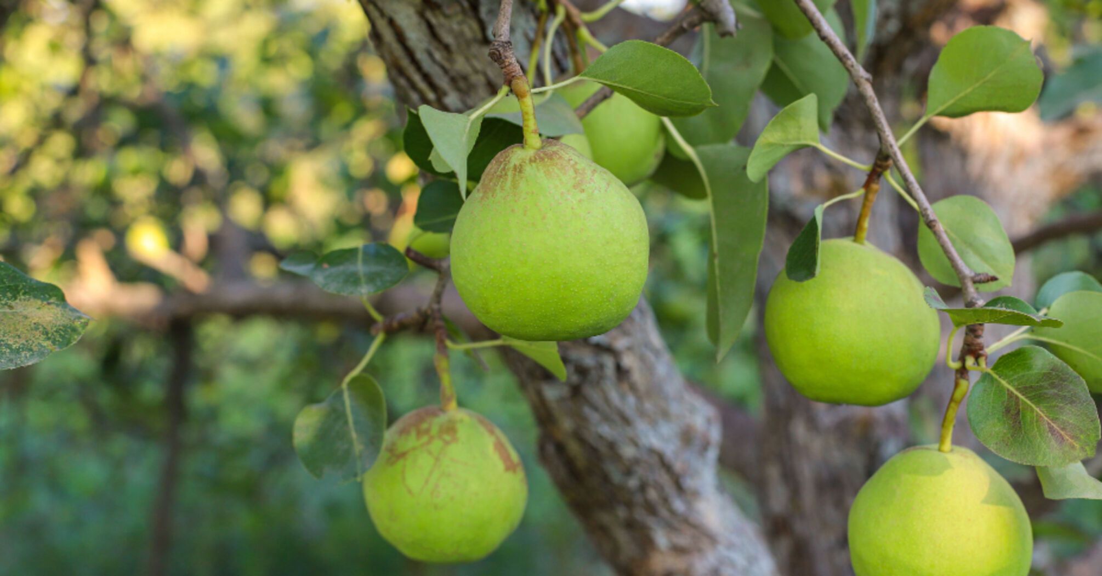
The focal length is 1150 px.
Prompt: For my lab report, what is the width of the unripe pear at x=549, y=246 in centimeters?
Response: 6.1 centimeters

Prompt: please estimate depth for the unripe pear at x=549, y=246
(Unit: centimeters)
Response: 34.7 centimeters

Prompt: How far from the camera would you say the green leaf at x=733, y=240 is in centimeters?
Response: 45.8 centimeters

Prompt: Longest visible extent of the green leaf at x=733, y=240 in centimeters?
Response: 8.6 centimeters

